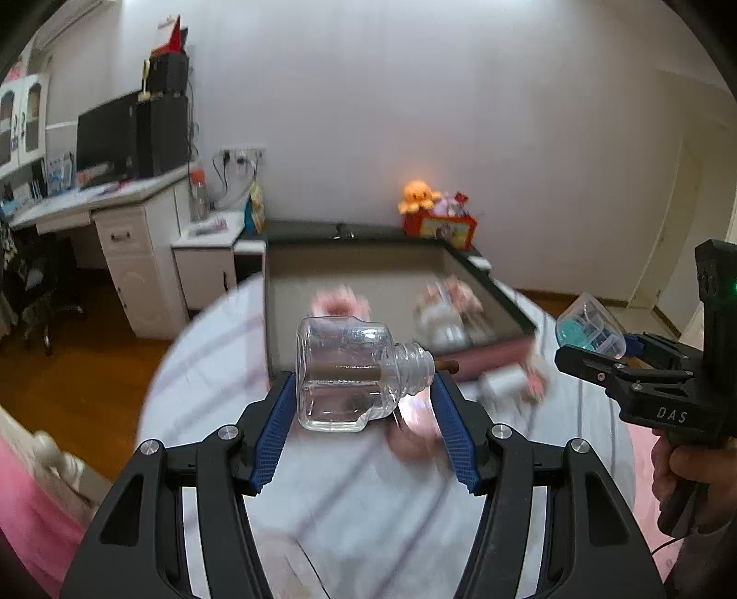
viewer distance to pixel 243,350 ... 274 mm
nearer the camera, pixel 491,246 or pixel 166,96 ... pixel 166,96
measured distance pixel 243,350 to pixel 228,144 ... 1316 mm
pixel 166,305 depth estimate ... 1033 mm
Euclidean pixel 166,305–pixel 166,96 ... 925 mm
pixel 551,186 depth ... 1379 mm
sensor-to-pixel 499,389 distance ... 228 mm
